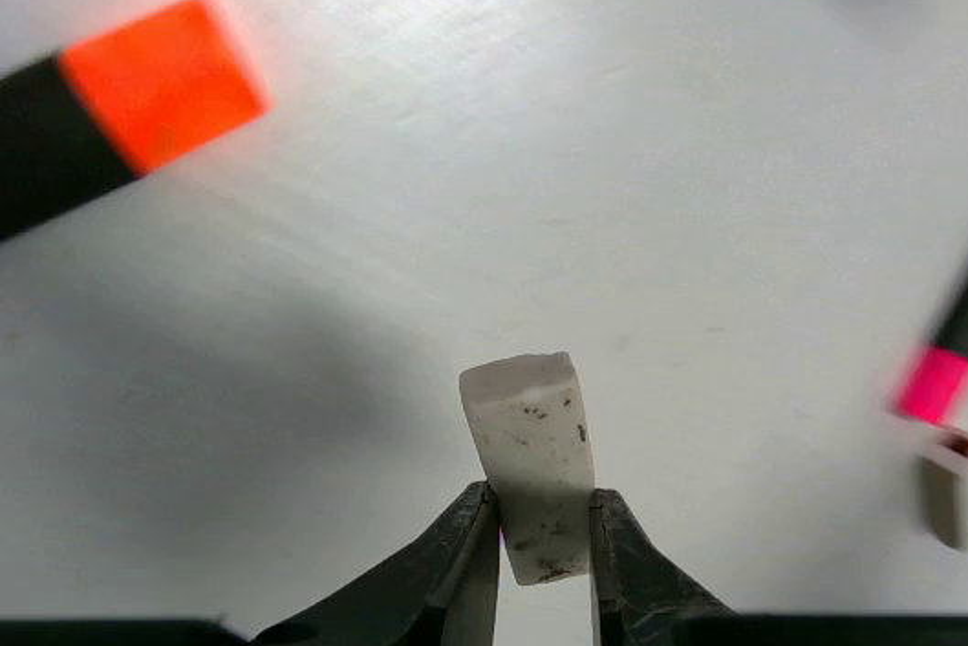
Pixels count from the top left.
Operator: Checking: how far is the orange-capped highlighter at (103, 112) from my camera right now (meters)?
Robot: 0.149
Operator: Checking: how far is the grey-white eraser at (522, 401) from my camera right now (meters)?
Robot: 0.128
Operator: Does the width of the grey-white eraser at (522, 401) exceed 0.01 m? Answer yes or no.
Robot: yes
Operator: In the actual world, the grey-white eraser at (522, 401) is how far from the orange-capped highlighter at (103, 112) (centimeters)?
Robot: 11.1
